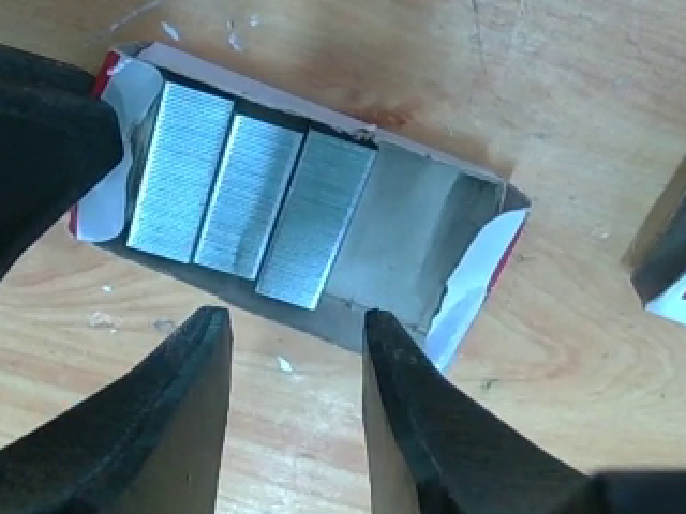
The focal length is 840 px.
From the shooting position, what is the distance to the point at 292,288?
6.16 inches

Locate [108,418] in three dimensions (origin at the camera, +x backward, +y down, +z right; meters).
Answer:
(-0.094, 0.018, -0.026)

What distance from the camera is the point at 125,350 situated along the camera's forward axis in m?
0.18

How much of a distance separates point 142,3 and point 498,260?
7.8 centimetres

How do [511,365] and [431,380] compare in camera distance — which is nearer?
[431,380]

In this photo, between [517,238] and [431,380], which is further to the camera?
[517,238]

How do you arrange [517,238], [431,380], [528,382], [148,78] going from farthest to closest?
[528,382]
[517,238]
[148,78]
[431,380]

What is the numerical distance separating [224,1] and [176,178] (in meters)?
0.03

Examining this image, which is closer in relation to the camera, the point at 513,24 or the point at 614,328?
the point at 513,24

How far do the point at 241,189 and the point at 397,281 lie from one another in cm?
3.3

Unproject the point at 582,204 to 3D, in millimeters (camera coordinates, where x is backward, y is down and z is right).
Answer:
(-158, -10, 45)

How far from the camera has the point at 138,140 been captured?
144 millimetres

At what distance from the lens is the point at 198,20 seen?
141 millimetres

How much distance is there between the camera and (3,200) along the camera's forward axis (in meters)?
0.12

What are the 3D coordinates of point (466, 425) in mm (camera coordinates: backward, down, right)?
(-94, 19, 14)

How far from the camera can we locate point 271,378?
182 millimetres

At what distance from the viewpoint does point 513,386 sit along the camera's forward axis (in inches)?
7.17

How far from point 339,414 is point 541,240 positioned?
6.0cm

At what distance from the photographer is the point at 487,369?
180mm

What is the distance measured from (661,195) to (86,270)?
113 mm

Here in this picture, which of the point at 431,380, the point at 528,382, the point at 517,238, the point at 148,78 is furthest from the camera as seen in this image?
the point at 528,382

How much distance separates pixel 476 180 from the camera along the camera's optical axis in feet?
0.49
